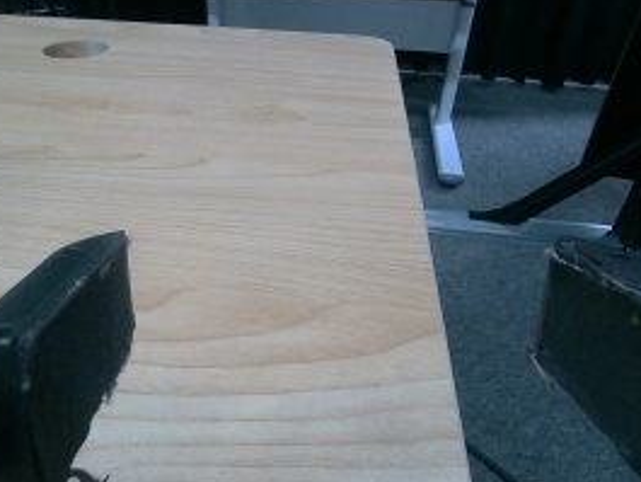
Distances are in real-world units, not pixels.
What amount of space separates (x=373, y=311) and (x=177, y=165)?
131 mm

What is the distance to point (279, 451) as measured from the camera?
0.463 ft

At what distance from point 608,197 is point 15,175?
1.511 meters

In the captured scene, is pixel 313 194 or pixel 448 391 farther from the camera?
pixel 313 194

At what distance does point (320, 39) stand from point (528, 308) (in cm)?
80.1

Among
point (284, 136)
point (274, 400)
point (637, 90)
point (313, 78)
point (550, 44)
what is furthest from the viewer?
point (550, 44)

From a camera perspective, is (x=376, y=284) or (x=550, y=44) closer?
(x=376, y=284)

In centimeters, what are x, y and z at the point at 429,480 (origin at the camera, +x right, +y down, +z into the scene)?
(2.8, 6.2, 13.9)

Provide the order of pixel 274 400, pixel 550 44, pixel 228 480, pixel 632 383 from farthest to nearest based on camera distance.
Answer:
pixel 550 44 > pixel 274 400 > pixel 228 480 > pixel 632 383

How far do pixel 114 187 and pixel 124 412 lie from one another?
12.5 centimetres

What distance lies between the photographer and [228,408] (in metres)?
0.150

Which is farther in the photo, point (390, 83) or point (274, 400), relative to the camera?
point (390, 83)

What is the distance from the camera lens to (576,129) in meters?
1.780

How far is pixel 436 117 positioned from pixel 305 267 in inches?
59.10

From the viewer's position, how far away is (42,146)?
0.874ft

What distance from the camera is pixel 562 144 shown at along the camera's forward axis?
167.9cm

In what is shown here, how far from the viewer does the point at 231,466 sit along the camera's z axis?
0.136 metres

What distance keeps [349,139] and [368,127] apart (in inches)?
0.81

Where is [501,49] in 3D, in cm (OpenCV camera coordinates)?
(66.0, -70.1, 197.0)

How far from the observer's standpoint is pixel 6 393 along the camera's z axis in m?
0.061

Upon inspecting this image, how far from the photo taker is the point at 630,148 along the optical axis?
1033 mm

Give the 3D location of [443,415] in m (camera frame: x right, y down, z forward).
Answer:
(0.035, 0.051, 0.156)

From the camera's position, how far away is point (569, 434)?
84.1 cm
